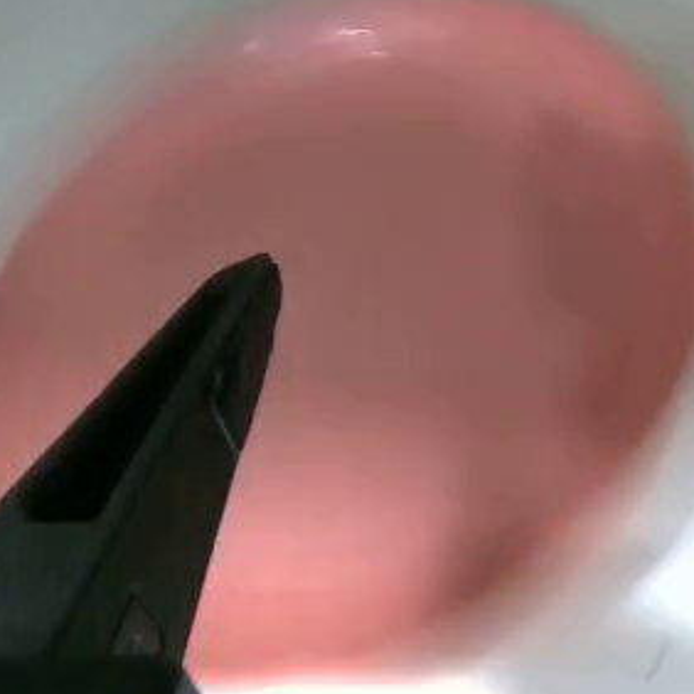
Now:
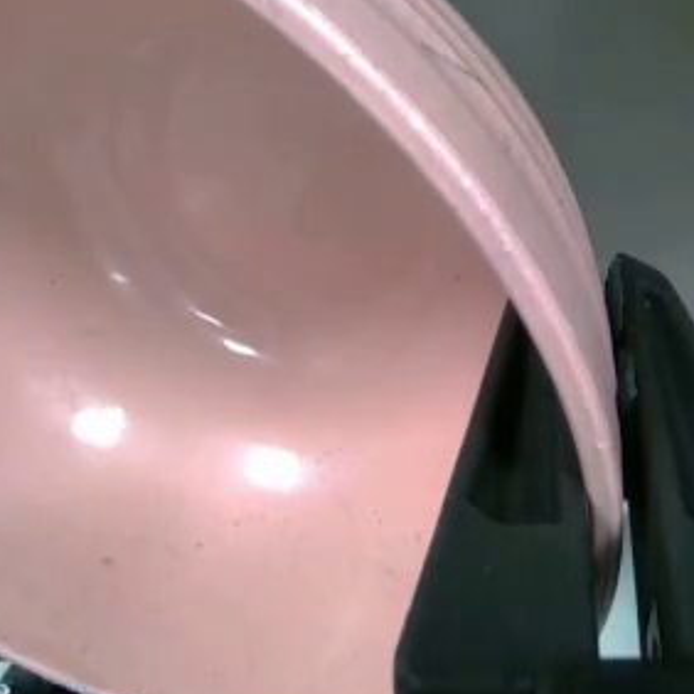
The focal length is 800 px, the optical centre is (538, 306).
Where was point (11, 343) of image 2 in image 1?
out of view
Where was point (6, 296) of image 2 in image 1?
out of view
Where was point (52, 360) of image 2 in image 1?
out of view
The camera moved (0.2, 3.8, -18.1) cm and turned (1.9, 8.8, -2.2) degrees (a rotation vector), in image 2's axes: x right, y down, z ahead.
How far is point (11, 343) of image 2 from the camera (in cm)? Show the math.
Match in image 1: out of view, so can't triangulate
Depth by eye ≈ 14.5 cm
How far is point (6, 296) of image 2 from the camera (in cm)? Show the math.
Match in image 1: out of view, so can't triangulate
Depth by eye ≈ 14.3 cm
